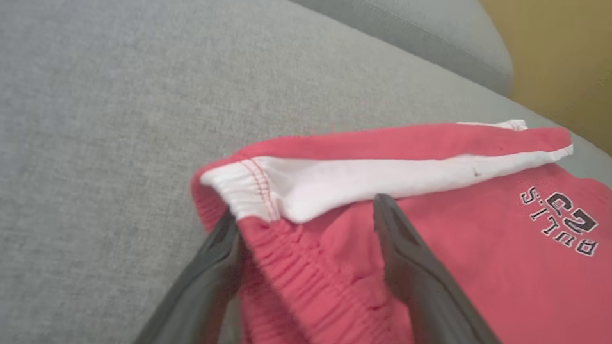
<question>distance from camera to the shorts at x=479, y=267?</question>
<answer>6.0 in</answer>
<question>Looking at this photo, what's the depth of the yellow wall at x=607, y=11?</question>
<answer>20.5 in</answer>
<question>Do you think the point at x=438, y=3 or the point at x=511, y=180 is closer to the camera?</question>
<answer>the point at x=511, y=180</answer>
